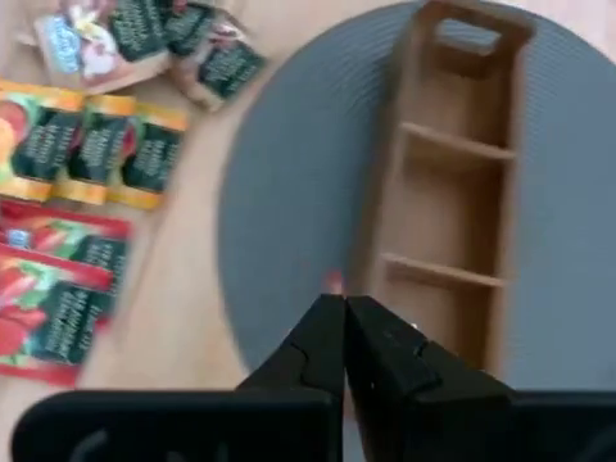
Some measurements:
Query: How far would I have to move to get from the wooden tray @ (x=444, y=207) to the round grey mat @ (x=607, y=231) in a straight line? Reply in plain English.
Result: A straight line from the wooden tray @ (x=444, y=207) to the round grey mat @ (x=607, y=231) would be 0.13 m long.
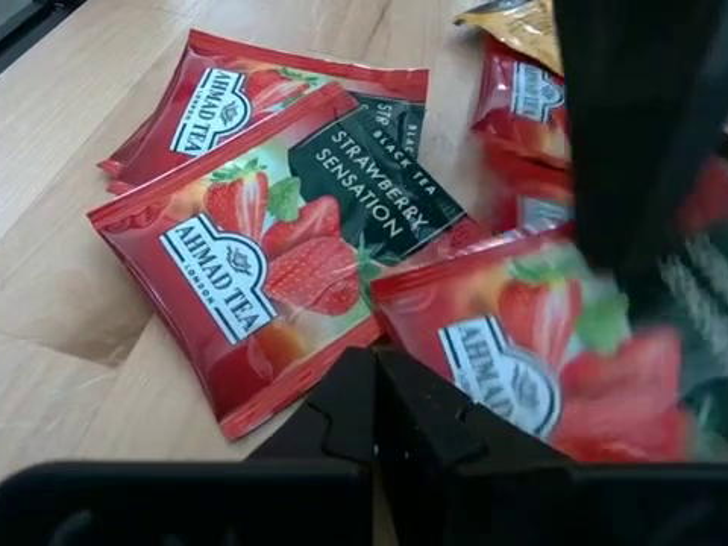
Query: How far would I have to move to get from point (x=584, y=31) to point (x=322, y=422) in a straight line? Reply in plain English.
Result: A straight line from point (x=584, y=31) to point (x=322, y=422) would be 0.08 m long.
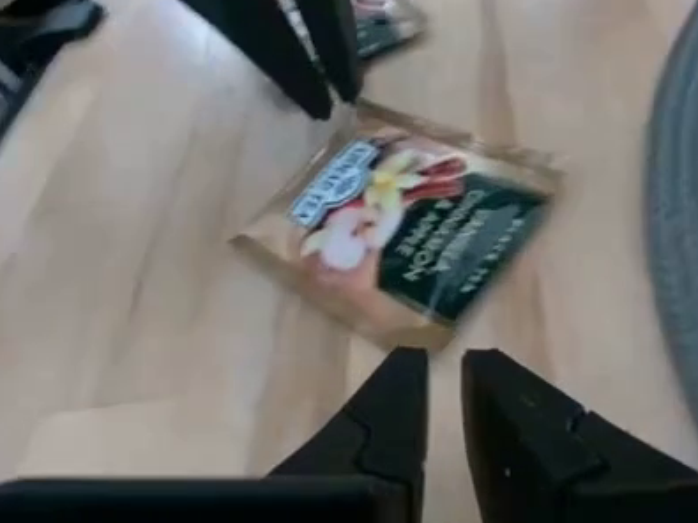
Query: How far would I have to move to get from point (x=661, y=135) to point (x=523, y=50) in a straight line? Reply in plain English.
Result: A straight line from point (x=661, y=135) to point (x=523, y=50) would be 0.06 m long.
